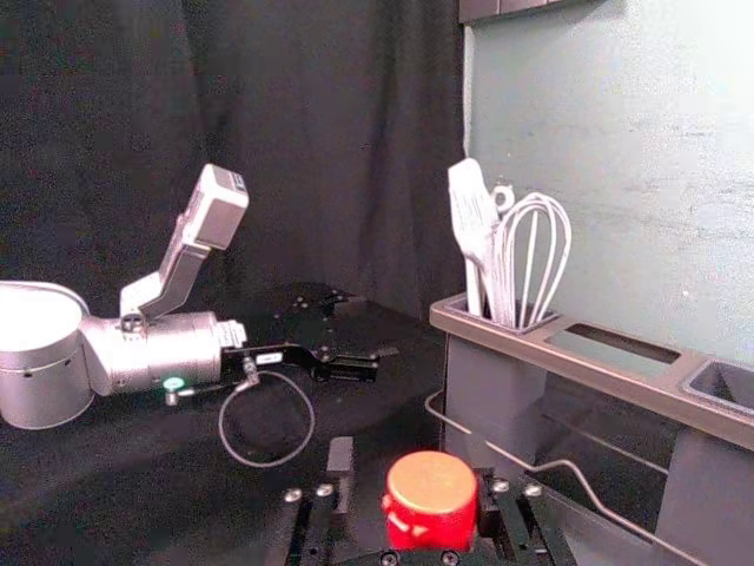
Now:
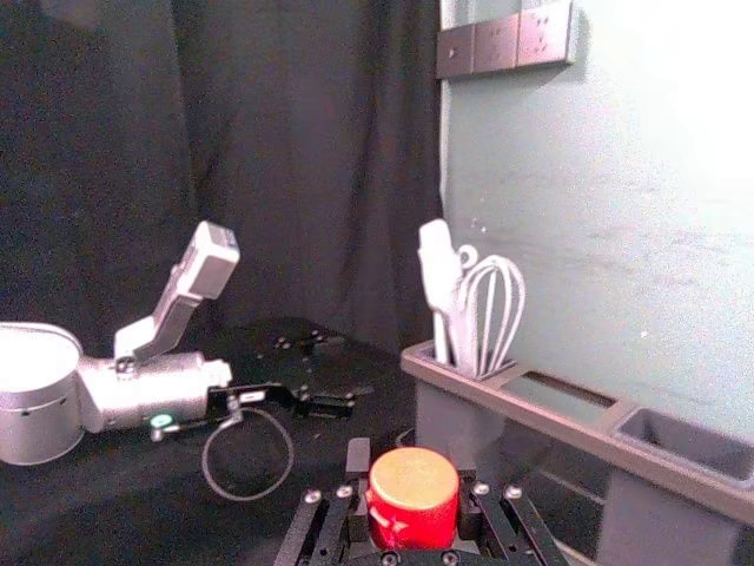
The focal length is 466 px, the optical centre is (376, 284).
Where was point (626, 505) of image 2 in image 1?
[696, 471]
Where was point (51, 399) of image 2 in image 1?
[54, 359]
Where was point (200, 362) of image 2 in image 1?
[213, 322]
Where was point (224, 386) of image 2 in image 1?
[239, 346]
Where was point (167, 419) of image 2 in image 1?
[180, 382]
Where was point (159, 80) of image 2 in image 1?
[163, 29]
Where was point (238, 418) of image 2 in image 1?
[255, 380]
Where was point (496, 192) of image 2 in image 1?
[524, 145]
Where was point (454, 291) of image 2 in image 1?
[489, 236]
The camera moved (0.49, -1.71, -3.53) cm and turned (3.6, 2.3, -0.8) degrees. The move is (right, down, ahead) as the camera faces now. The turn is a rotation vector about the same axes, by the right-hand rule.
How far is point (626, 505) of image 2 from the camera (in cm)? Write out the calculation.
In image 1: (696, 471)
Lens distortion: small
Without the rotation = (696, 471) rotated by (-3.6, -2.3, 0.8) degrees = (675, 505)
Shift in x = 675 - 626 = 49 px
Pixels from centre = 675 - 376 = 299 px
Depth = (focal length * move right - pixels from centre * move ahead) / shift = (466 * 0.49 - 299 * (-3.53)) / 49 = (228.34 - (-1055.47)) / 49 = 1283.81 / 49 = 26.2 cm
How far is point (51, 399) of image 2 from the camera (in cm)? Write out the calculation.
In image 1: (54, 359)
Lens distortion: small
Without the rotation = (54, 359) rotated by (-3.6, -2.3, 0.8) degrees = (20, 387)
Shift in x = 20 - 51 = -31 px
Pixels from centre = 20 - 376 = -356 px
Depth = (focal length * move right - pixels from centre * move ahead) / shift = (466 * 0.49 - (-356) * (-3.53)) / (-31) = (228.34 - 1256.68) / (-31) = -1028.34 / (-31) = 33.2 cm
